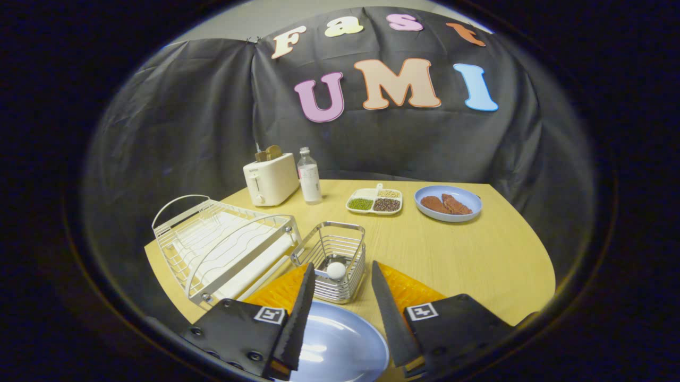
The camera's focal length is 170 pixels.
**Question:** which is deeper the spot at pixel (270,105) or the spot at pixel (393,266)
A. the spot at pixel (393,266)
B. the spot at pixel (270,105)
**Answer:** B

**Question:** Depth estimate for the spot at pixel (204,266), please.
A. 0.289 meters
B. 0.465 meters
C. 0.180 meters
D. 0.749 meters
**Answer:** A

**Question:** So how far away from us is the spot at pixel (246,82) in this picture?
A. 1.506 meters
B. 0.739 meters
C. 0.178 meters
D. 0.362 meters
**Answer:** B

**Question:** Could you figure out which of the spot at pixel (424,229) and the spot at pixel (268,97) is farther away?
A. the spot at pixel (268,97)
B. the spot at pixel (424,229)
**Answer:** A

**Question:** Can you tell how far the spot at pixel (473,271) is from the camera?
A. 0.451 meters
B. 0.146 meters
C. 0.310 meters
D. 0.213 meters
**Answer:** D

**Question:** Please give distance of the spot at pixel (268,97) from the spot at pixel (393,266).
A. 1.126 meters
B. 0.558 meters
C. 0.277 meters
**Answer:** A

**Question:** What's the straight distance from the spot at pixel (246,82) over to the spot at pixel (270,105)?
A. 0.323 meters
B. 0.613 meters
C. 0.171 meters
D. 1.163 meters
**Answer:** A

